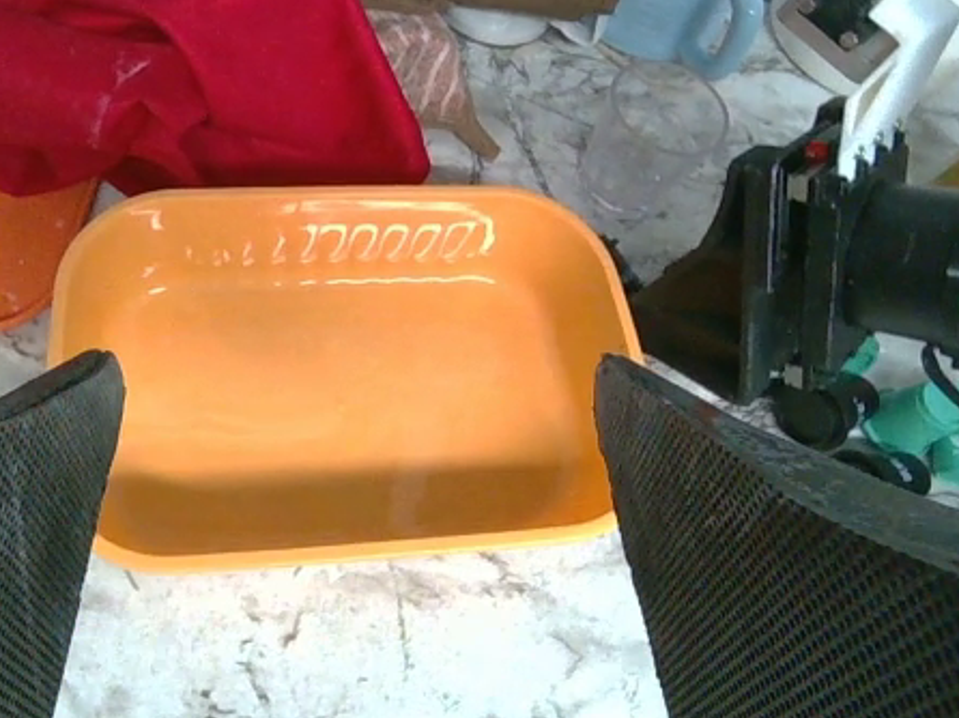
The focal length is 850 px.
For alignment with the shallow orange plastic basket @ (360,364), what lateral step should the arm take? Measure in millimeters. right 5
remaining gripper advance to the shallow orange plastic basket @ (360,364)? Measure in millimeters. Leave out the unit. 144
